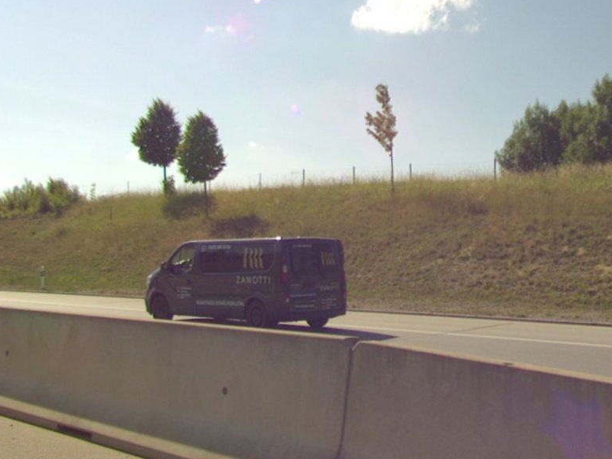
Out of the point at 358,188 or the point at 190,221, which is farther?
the point at 190,221

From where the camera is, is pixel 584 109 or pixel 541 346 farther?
pixel 584 109

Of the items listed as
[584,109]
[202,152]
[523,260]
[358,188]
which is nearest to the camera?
[523,260]

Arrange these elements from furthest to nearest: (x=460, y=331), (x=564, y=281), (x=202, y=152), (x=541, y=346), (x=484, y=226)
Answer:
(x=202, y=152), (x=484, y=226), (x=564, y=281), (x=460, y=331), (x=541, y=346)

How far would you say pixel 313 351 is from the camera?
13.2 metres

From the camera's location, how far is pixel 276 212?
39312mm

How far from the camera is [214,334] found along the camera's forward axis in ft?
54.2

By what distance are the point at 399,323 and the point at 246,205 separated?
98.6 feet

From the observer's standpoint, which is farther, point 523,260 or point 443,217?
point 443,217

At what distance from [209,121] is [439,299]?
3043 cm

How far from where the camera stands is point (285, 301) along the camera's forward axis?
50.6 ft

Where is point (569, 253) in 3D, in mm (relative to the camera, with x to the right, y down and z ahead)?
(7955, 695, 22990)

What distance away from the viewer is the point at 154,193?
5681cm

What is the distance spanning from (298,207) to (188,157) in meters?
7.28

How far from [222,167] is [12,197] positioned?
124 ft

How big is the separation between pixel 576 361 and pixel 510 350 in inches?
62.1

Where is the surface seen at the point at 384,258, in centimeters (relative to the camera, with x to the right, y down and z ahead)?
(139, 50, 1363)

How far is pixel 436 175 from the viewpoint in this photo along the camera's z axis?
111ft

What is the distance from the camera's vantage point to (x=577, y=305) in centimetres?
2001

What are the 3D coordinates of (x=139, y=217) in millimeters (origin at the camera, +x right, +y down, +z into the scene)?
(-9455, -664, 46232)

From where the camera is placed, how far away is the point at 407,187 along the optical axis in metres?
35.9

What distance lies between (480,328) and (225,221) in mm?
25824

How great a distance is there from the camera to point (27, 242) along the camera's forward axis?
53.9 m
